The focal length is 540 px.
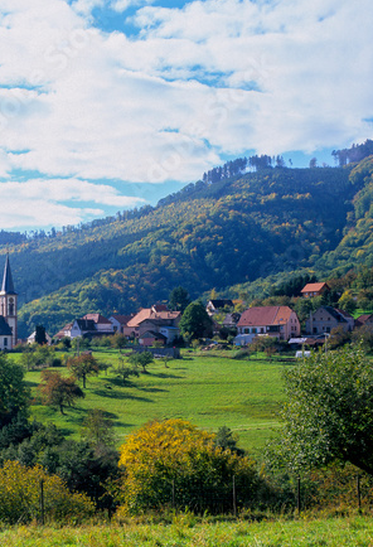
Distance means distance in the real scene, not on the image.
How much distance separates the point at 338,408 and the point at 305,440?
1.78 m

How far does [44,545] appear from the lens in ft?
30.4

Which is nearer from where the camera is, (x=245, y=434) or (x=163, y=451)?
(x=163, y=451)

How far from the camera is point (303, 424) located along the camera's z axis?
21499 millimetres

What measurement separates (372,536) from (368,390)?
479 inches

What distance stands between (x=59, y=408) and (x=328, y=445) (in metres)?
45.5

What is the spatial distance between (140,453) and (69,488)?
6.89 metres

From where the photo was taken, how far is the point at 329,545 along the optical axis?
29.1 feet

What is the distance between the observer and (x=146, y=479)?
3622cm

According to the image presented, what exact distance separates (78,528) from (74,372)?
6187 centimetres

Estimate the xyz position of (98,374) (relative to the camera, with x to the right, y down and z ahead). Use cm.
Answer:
(-1285, 1541, 7564)

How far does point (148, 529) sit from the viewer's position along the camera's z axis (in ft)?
35.2

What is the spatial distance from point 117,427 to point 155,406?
860cm

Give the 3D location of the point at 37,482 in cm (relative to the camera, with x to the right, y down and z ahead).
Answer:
(-974, 1386, 3282)

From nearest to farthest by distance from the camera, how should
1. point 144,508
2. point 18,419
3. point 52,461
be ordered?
point 144,508
point 52,461
point 18,419

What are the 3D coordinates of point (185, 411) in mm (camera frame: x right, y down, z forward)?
(-289, 15204, 56166)

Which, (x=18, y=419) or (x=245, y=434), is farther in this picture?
(x=18, y=419)

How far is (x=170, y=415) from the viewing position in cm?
5447

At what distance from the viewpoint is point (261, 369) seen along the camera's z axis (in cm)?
7574

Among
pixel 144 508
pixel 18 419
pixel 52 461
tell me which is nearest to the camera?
pixel 144 508

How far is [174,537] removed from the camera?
32.1ft

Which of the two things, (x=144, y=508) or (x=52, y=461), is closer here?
(x=144, y=508)

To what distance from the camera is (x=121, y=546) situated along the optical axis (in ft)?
29.0
